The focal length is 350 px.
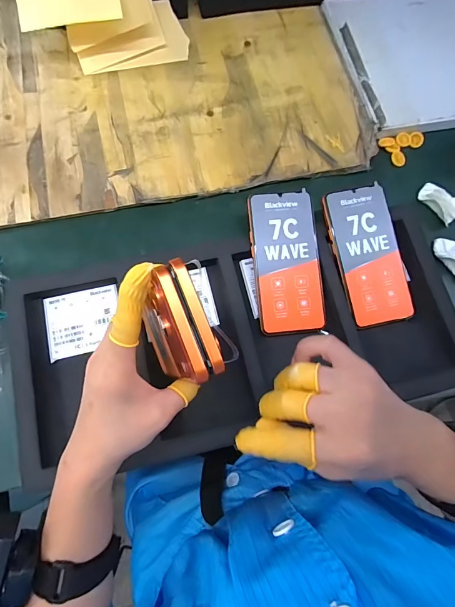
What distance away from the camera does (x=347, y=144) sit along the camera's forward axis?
1.593ft

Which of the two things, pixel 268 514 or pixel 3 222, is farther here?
pixel 3 222

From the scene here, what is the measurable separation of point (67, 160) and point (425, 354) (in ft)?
1.643

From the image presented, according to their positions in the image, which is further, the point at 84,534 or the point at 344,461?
the point at 84,534

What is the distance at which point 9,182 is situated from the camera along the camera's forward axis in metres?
0.433

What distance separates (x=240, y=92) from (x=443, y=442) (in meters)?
0.486

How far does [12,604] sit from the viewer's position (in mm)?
231

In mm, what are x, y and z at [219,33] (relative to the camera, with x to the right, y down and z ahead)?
(-15, -408, 534)

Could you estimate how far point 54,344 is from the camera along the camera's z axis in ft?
1.239

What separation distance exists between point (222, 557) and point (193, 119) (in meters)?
0.502

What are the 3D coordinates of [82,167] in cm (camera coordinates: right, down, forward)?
(-19.0, -17.7, 45.0)

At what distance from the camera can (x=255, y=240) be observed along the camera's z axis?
1.335 feet

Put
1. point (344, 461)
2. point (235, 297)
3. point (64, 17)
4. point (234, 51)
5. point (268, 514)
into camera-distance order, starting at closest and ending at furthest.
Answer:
point (344, 461)
point (268, 514)
point (235, 297)
point (64, 17)
point (234, 51)

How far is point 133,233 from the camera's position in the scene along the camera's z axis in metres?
0.436

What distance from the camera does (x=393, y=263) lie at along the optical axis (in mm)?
425

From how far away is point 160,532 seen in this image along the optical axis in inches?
18.39

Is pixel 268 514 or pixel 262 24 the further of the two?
pixel 262 24

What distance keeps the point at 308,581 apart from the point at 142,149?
0.480 meters

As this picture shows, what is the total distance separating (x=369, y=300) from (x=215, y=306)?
0.180 m

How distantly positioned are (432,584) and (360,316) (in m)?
0.258

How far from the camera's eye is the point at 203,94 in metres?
0.499

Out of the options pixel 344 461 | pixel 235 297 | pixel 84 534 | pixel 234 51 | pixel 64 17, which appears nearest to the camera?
pixel 344 461

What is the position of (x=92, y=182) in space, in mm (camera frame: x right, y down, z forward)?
(-175, -156, 444)
